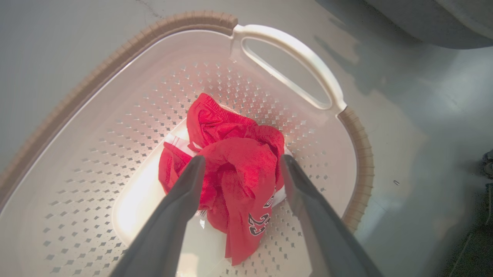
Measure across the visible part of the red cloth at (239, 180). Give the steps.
Real size ≈ 18.8 cm
Edges: (233, 112), (246, 258)
Size in pixels = √((246 - 233)² + (258 - 112)²) = 147 px
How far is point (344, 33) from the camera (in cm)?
35.2
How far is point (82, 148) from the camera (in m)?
0.161
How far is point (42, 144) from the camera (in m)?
0.128
